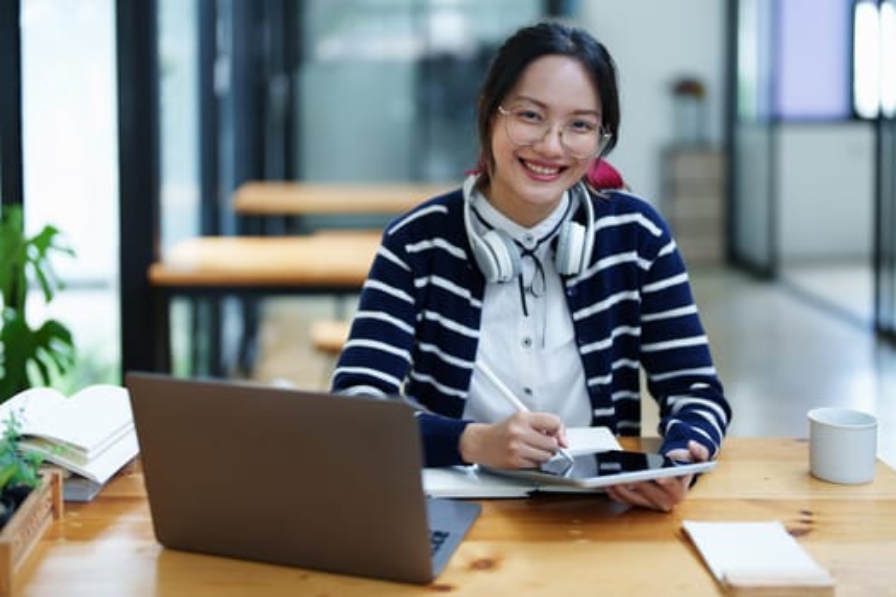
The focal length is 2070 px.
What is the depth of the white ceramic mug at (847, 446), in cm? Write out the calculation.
Opposite edges: (842, 408), (842, 484)
Actual span ≈ 8.2 cm
Span in pixels = 484 − 408 = 76 px
Distance = focal length × actual span ÷ span in pixels = 2070 × 8.2 ÷ 76 = 223.3 cm
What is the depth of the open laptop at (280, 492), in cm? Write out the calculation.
Opposite edges: (141, 467), (479, 505)
Actual span ≈ 31.4 cm
Span in pixels = √((479 − 141)² + (505 − 467)²) = 340 px
Distance = focal length × actual span ÷ span in pixels = 2070 × 31.4 ÷ 340 = 191.2 cm
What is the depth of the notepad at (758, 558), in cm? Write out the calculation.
Opposite edges: (683, 523), (833, 584)
Actual span ≈ 15.5 cm
Span in pixels = √((833 − 683)² + (584 − 523)²) = 162 px
Distance = focal length × actual span ÷ span in pixels = 2070 × 15.5 ÷ 162 = 198.1 cm
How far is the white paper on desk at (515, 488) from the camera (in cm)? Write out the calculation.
Opposite edges: (423, 486), (619, 445)
Actual span ≈ 21.4 cm
Span in pixels = √((619 − 423)² + (486 − 445)²) = 200 px
Distance = focal length × actual span ÷ span in pixels = 2070 × 21.4 ÷ 200 = 221.5 cm
